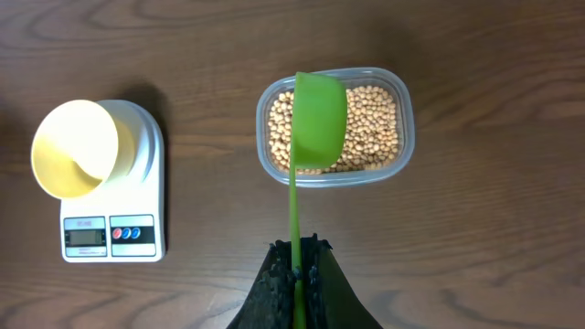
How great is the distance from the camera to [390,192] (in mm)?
354

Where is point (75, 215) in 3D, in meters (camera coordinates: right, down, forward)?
(-0.296, 0.073, 0.406)

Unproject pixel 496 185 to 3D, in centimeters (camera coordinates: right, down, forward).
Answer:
(23.5, 2.6, 33.3)

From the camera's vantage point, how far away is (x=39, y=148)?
359mm

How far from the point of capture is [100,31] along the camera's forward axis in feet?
1.535

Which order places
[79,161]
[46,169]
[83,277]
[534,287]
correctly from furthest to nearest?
[83,277] > [79,161] > [46,169] > [534,287]

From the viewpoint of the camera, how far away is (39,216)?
0.443 meters

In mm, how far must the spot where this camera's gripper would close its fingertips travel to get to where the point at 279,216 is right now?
282

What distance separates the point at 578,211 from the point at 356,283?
0.250m

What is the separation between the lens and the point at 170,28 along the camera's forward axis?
0.444 m

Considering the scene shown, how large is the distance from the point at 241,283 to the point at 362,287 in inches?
5.84

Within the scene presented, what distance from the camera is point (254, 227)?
14.94 inches

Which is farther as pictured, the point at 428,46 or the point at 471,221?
the point at 428,46

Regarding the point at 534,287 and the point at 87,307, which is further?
the point at 87,307

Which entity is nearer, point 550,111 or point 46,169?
point 550,111

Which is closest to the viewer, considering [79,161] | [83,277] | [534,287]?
[534,287]

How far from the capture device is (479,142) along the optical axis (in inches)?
13.49

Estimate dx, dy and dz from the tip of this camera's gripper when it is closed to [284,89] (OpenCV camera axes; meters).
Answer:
(-0.005, -0.115, 0.229)

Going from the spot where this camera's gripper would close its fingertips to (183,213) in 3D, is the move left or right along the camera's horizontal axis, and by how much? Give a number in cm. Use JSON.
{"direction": "left", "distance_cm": 14.4}

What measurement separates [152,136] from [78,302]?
26.0 centimetres

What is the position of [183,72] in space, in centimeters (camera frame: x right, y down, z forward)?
(-15.4, -13.1, 42.9)

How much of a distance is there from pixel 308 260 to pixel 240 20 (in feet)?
1.373

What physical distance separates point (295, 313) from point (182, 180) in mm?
374

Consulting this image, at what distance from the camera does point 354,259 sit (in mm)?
352

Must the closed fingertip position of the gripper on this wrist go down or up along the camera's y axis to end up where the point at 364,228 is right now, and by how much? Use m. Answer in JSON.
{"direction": "down", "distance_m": 0.043}

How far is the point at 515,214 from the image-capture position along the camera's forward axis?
326 millimetres

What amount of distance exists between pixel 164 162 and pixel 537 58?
48.6cm
